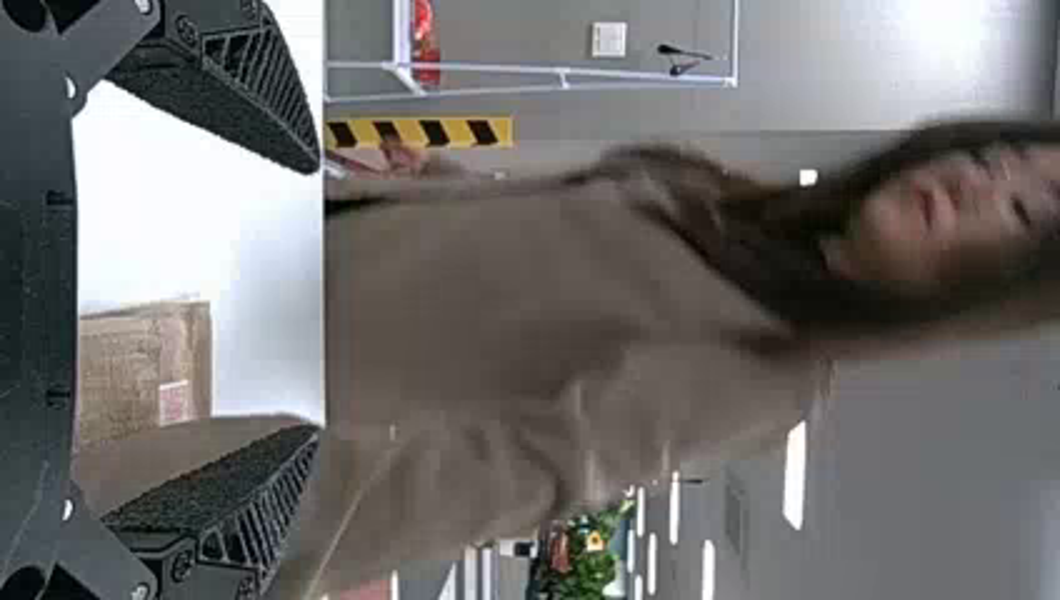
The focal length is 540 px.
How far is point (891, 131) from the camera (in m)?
1.911
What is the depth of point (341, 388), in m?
0.632
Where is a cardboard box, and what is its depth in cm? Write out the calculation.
Location: (146, 356)
Edges: (143, 306), (143, 428)
Span in the image = 428 - 306 = 122 px
Real span ≈ 7.6 cm
Distance = focal length × real span / span in the image = 540 × 7.6 / 122 = 33.6 cm
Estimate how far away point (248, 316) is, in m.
0.456
